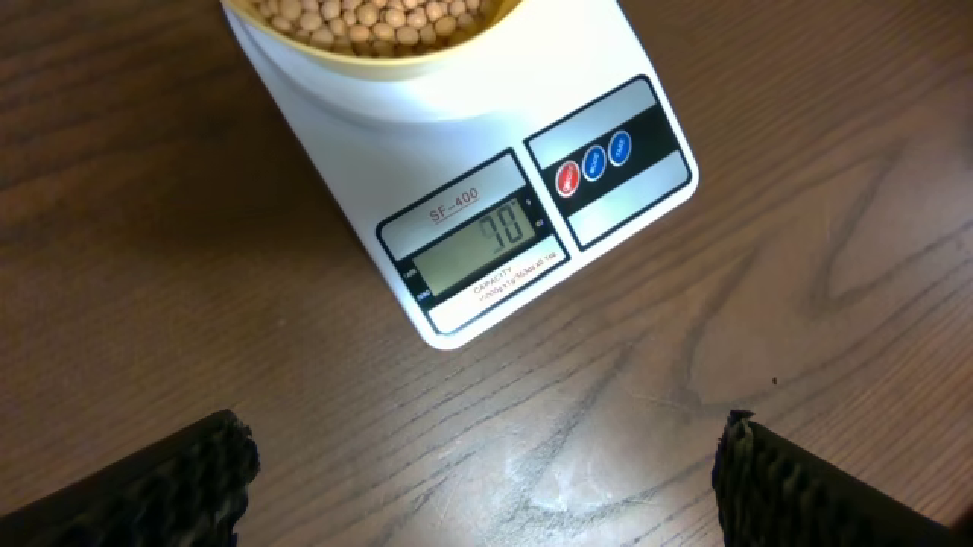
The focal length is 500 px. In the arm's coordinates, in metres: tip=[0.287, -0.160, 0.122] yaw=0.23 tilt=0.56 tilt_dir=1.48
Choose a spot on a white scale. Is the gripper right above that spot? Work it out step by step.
White scale: at (491, 195)
Where the gripper would land: (431, 368)
Gap right in the picture ≈ 0.022 m
Gap up in the picture ≈ 0.075 m
Picture right, in the arm's axes = (cos(yaw), sin(yaw)) = (cos(0.23), sin(0.23)) = (0.974, 0.228)
Picture up, in the arm's axes = (-sin(yaw), cos(yaw)) = (-0.228, 0.974)
Move = gap right × picture right + gap up × picture up = 0.022 × (0.974, 0.228) + 0.075 × (-0.228, 0.974) = (0.004, 0.078) m
Goal = tip + move = (0.287, -0.160) + (0.004, 0.078) = (0.291, -0.082) m
Length of the move = √(0.004² + 0.078²) = 0.078 m
Lined up (within 0.02 m)? 0.078 ≥ 0.02, so no
